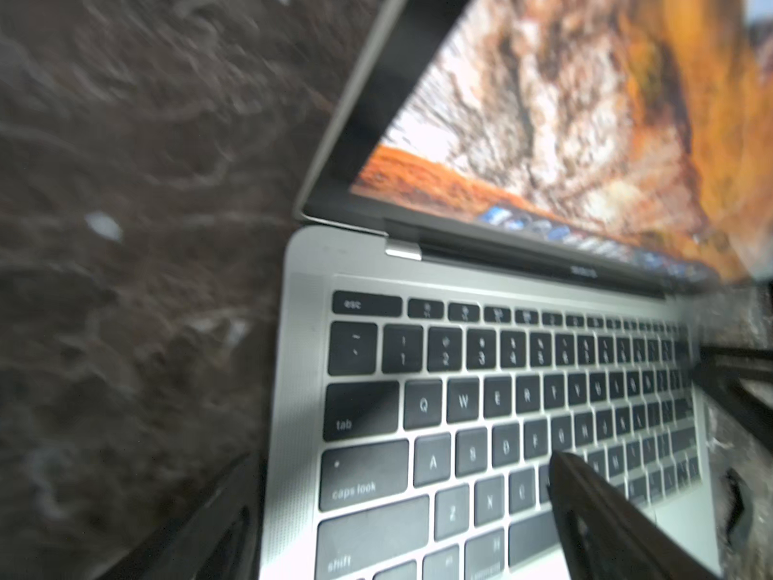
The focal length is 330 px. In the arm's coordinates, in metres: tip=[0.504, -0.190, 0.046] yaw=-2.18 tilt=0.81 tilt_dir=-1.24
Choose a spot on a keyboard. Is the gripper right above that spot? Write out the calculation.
Keyboard: pixel (465, 389)
Where the gripper would land: (382, 449)
Error right in the image ≈ 0.036 m
Error up in the image ≈ 0.015 m
Image right, in the arm's axes = (cos(yaw), sin(yaw)) = (cos(-2.18), sin(-2.18)) = (-0.572, -0.820)
Image up, in the arm's axes = (-sin(yaw), cos(yaw)) = (0.820, -0.572)
Move = error right · image right + error up · image up = 0.036 · (-0.572, -0.820) + 0.015 · (0.820, -0.572) = (-0.008, -0.038) m
New position = tip + move = (0.504, -0.190) + (-0.008, -0.038) = (0.496, -0.228) m
Length of the move = √((-0.008)² + (-0.038)²) = 0.039 m
Lined up (within 0.02 m)? 0.039 ≥ 0.02, so no
